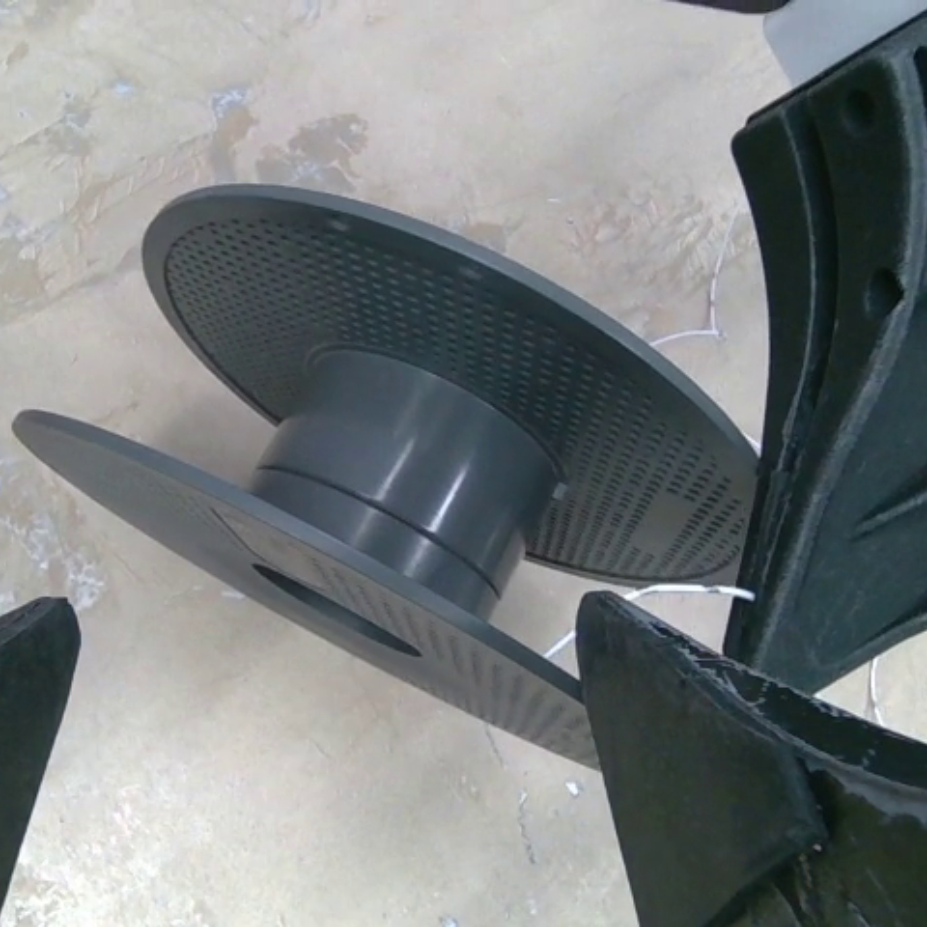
**Suppose an object were set at the exact midpoint of the black perforated spool at (292, 271) and the grey spool at (497, 435). Would it show up right of the black perforated spool at (292, 271) in the image?**
Yes.

**If the grey spool at (497, 435) slides right in the image, does the sideways gap between it and the black perforated spool at (292, 271) get smaller?**
No.

